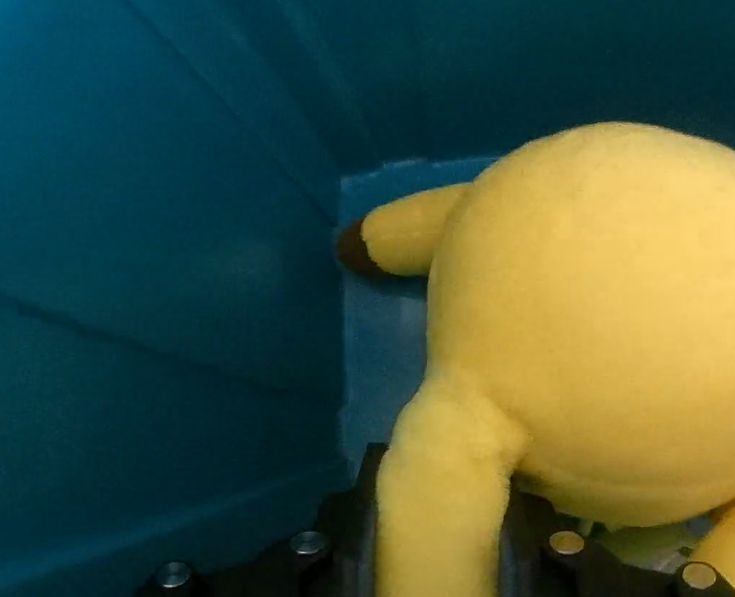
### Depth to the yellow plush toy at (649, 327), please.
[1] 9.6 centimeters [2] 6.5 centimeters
[2]

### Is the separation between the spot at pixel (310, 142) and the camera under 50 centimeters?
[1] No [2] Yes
[2]

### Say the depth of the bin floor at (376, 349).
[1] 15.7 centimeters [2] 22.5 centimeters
[2]

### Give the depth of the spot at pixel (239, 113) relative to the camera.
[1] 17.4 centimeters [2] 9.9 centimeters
[1]

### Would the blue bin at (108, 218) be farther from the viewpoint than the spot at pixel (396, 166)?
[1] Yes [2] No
[2]

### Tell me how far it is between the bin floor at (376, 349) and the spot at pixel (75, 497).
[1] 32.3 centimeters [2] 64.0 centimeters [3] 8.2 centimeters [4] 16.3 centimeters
[4]

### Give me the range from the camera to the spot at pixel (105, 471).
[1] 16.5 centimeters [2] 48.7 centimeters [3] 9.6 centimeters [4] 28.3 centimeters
[3]

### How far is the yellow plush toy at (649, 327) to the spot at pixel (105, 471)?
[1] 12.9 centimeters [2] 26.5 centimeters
[1]

